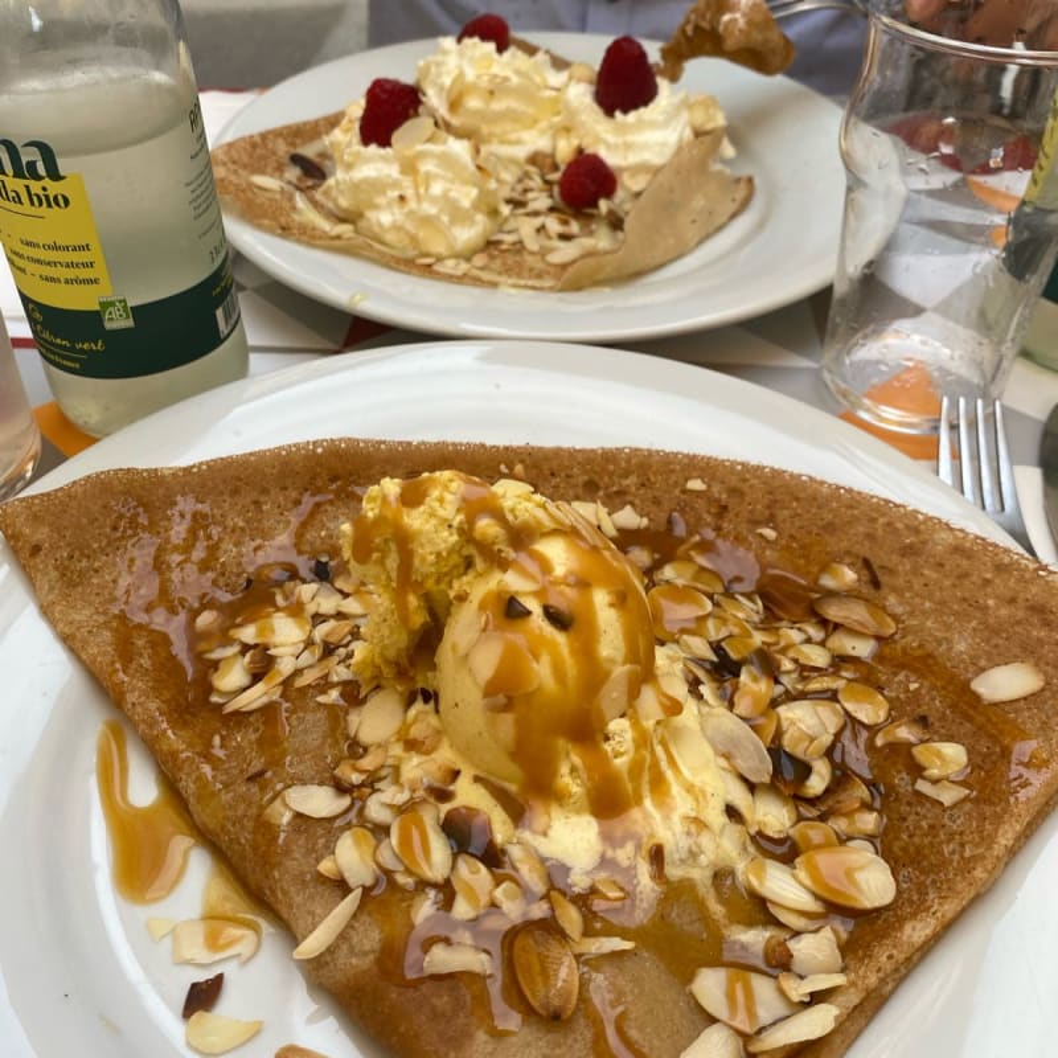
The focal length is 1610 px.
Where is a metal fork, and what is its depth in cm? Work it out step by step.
Position in the image: (981, 463)
Endpoints: (947, 397), (1030, 554)
Apparent size = √((1030 − 947)² + (554 − 397)²) = 178 px
True size ≈ 5.0 cm
Depth = focal length × true size ÷ apparent size = 1610 × 5.0 ÷ 178 = 45.2 cm
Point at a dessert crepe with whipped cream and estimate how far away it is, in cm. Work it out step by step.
Position in the image: (499, 173)
Endpoints: (217, 181), (749, 177)
Apparent size = √((749 − 217)² + (181 − 177)²) = 532 px
True size ≈ 18.9 cm
Depth = focal length × true size ÷ apparent size = 1610 × 18.9 ÷ 532 = 57.2 cm
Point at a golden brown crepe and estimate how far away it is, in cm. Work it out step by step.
Position in the image: (614, 234)
Endpoints: (229, 206), (749, 179)
Apparent size = √((749 − 229)² + (206 − 179)²) = 521 px
True size ≈ 18.1 cm
Depth = focal length × true size ÷ apparent size = 1610 × 18.1 ÷ 521 = 55.9 cm
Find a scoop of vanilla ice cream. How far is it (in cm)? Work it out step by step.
Position in the image: (548, 668)
Endpoints: (532, 795), (571, 525)
Apparent size = √((571 − 532)² + (795 − 525)²) = 273 px
True size ≈ 6.1 cm
Depth = focal length × true size ÷ apparent size = 1610 × 6.1 ÷ 273 = 36.0 cm
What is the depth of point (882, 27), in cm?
45.8
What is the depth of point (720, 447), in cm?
44.7
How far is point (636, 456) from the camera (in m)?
0.439
